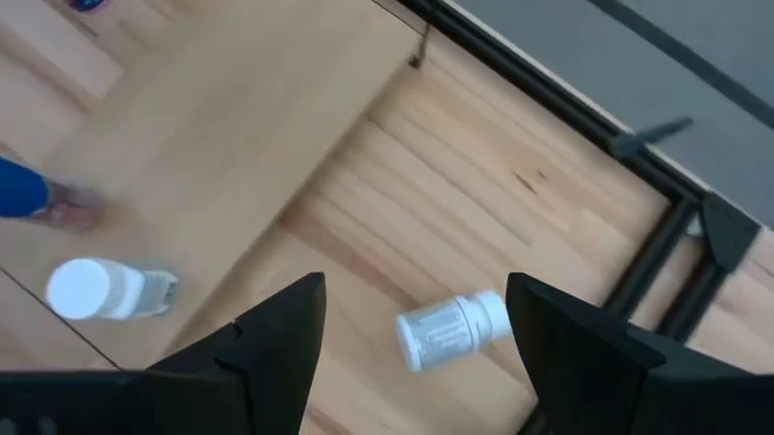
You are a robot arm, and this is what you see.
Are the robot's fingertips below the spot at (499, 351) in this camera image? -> no
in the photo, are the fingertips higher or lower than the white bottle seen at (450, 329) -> higher
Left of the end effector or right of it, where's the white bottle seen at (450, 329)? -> right
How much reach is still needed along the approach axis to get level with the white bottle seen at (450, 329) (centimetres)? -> 18.7 centimeters
